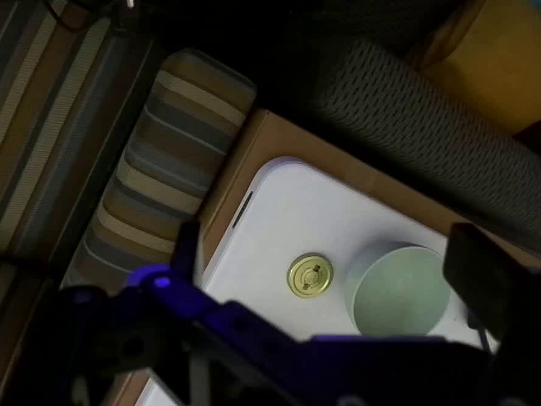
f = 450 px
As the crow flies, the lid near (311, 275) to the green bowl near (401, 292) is 0.144 metres.
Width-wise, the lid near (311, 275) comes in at 0.068 metres.
